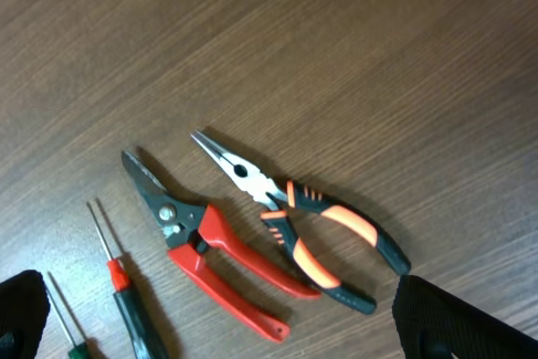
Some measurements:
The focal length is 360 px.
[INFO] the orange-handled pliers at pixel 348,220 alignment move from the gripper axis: right by 80 mm, down by 57 mm
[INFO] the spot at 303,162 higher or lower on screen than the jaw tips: higher
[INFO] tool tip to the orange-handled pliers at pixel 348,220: 153 mm
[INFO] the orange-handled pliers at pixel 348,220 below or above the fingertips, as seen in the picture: above
